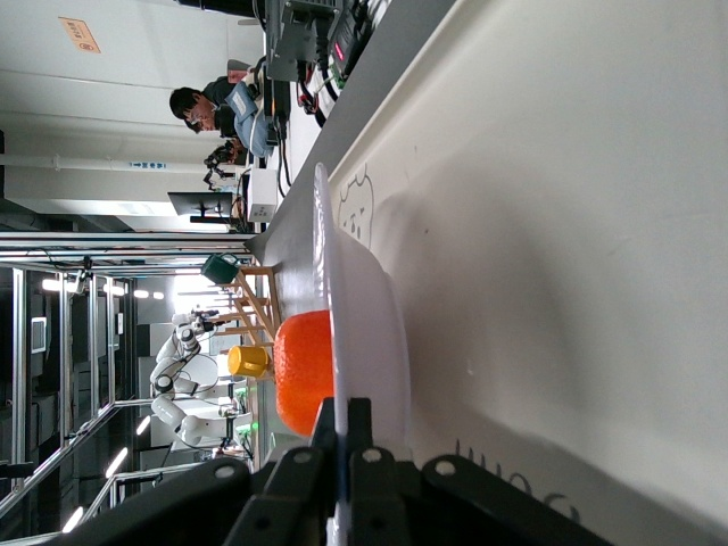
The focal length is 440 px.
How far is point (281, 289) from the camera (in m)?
0.902
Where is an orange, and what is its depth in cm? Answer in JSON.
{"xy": [302, 347], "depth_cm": 21.3}
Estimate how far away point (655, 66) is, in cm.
10.5
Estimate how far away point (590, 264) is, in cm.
12.4
